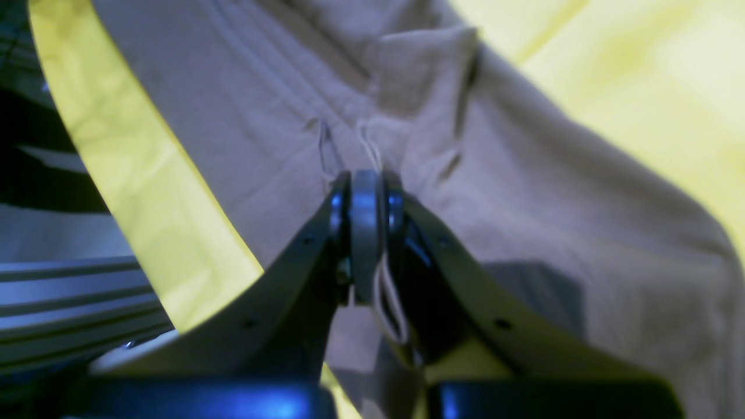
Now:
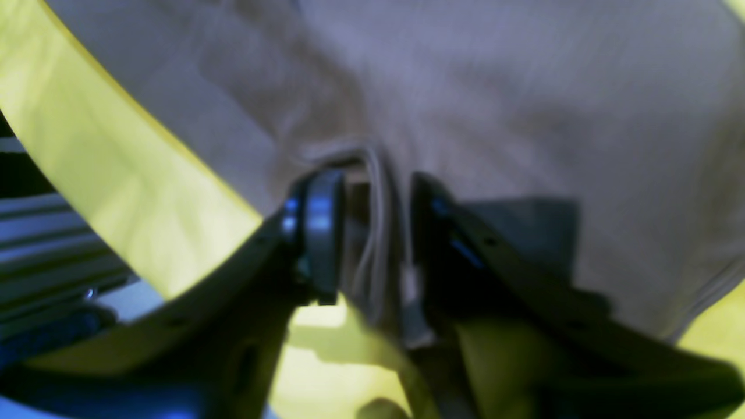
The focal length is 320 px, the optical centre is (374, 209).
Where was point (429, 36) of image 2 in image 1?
[452, 222]
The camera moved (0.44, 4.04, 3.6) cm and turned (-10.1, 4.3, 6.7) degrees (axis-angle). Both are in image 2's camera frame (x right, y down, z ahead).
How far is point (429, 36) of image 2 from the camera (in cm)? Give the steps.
In image 1: (452, 222)
Lens distortion: small
With the camera's turn undone = (452, 222) rotated by (10.1, -4.3, -6.7) degrees = (425, 158)
Parallax in y = 158 - 36 = 122 px
Pixels from centre = 158 - 209 = -51 px
Depth = (focal length * move down - pixels from centre * move ahead) / parallax = (320 * 4.04 - (-51) * 3.6) / 122 = (1292.8 - (-183.6)) / 122 = 1476.4 / 122 = 12.1 cm
